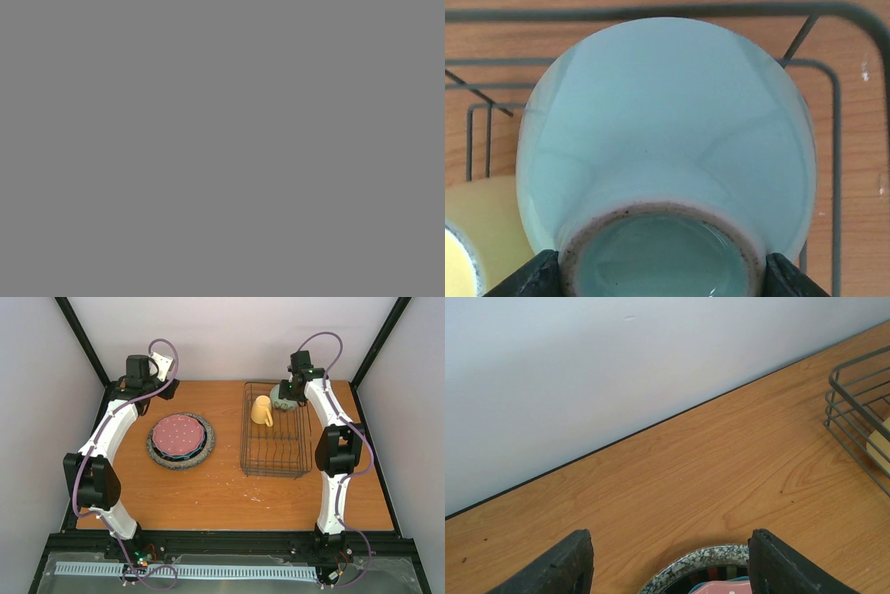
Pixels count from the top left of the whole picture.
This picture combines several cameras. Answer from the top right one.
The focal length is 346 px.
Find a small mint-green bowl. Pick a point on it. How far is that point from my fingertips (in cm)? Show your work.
Where the fingertips would meet: at (661, 264), depth ≈ 9.6 cm
Small mint-green bowl: at (665, 140), depth ≈ 8.8 cm
Ahead = object depth - fingertip depth = 8.8 - 9.6 = -0.8 cm
Right of the fingertips ≈ 0.1 cm
Down from the fingertips ≈ -3.4 cm
Straight-line distance = sqrt(ahead^2 + right^2 + down^2) = sqrt((-0.8)^2 + 0.1^2 + (-3.4)^2) = 3.5 cm
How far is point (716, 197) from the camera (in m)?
0.079
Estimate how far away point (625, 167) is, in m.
0.087
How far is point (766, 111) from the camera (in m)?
0.096
